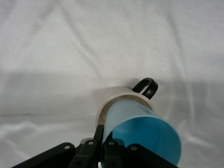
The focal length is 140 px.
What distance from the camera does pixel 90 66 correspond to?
27.1 cm

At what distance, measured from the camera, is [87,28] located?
260mm

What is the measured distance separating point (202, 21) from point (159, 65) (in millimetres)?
127

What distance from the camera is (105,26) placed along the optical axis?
0.860ft

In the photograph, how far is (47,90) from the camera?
270 millimetres

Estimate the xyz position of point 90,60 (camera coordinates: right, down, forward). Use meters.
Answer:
(-0.046, -0.049, 0.269)

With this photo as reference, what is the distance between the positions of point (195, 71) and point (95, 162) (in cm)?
28.1

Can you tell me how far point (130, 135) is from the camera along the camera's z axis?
0.197 m

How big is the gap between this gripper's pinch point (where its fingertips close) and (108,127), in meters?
0.035

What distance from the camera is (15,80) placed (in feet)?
0.859

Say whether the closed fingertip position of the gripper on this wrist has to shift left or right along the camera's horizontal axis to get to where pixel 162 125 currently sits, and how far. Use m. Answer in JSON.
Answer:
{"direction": "right", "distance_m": 0.069}

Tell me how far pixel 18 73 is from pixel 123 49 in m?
0.211

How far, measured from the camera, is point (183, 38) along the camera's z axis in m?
0.279

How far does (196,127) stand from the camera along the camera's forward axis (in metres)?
0.311

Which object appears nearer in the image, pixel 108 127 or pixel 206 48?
pixel 108 127

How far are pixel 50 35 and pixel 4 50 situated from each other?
0.091 meters

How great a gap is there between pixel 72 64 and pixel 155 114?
0.648 feet

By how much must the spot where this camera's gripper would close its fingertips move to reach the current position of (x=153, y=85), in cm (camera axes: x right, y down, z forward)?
(7.6, -6.3, 5.5)

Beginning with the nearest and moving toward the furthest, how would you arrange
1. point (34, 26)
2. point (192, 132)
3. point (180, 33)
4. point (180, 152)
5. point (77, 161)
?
point (77, 161), point (180, 152), point (34, 26), point (180, 33), point (192, 132)

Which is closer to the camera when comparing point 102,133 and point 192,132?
point 102,133

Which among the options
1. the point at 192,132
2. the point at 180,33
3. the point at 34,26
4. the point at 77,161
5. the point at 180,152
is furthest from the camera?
the point at 192,132

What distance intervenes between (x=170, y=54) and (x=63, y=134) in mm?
281

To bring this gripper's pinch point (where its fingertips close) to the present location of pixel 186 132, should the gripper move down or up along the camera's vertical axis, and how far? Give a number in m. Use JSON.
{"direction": "down", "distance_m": 0.047}

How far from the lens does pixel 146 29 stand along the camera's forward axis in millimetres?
270

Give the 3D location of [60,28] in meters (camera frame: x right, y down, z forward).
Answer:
(-0.100, -0.108, 0.256)

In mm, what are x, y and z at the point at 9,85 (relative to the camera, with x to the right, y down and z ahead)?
(-201, 0, 262)

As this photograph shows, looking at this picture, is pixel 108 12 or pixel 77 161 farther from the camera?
pixel 108 12
